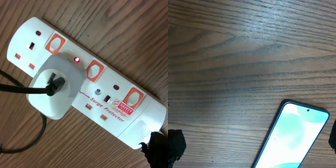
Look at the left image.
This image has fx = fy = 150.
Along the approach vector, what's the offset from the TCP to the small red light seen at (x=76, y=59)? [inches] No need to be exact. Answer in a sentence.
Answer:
The approach-axis offset between the TCP and the small red light seen at (x=76, y=59) is 4 inches.
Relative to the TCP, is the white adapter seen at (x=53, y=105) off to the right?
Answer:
No.
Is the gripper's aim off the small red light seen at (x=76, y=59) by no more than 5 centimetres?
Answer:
Yes.
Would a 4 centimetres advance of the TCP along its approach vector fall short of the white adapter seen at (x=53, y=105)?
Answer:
Yes.
